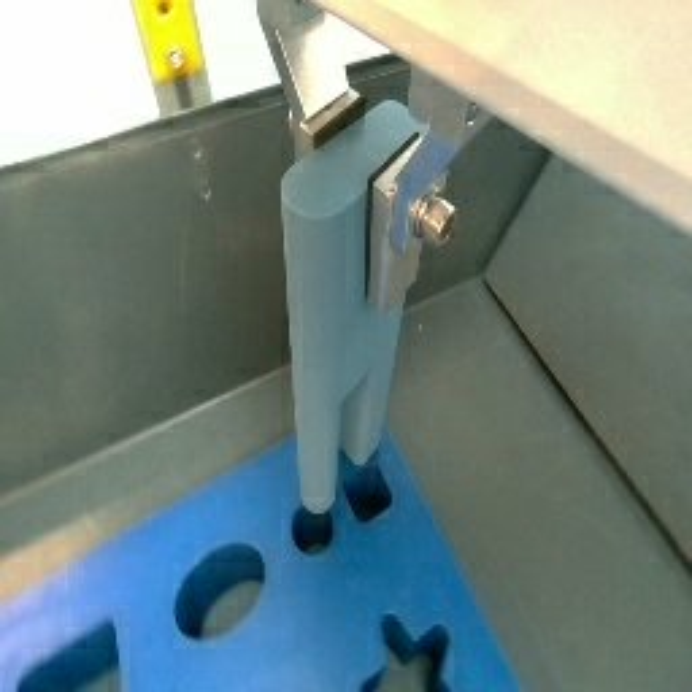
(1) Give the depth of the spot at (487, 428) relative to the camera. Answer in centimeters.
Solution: Roughly 31.2 cm.
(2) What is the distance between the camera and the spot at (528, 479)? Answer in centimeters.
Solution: Roughly 29.2 cm.
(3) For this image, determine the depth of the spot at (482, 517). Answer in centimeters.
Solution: Roughly 27.9 cm.
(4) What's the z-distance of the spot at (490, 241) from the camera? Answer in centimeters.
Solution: Roughly 37.2 cm.
